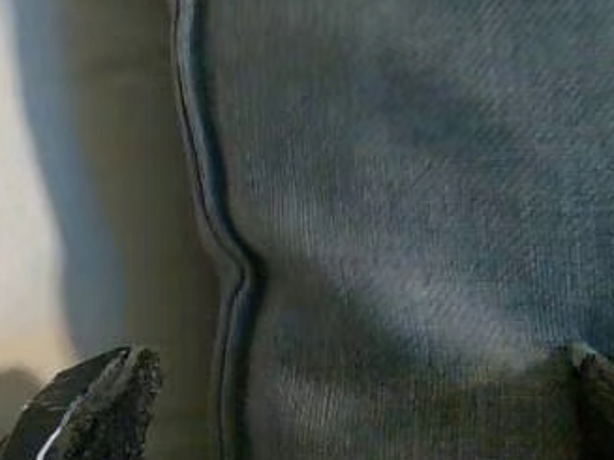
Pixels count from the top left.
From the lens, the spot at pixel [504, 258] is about 4.6 inches away.
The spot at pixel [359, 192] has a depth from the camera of 4.7 inches.
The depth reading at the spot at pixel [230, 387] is 5.1 inches.
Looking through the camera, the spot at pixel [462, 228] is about 4.6 inches away.
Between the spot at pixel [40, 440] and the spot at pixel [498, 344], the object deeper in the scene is the spot at pixel [498, 344].
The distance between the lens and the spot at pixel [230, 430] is 5.0 inches.
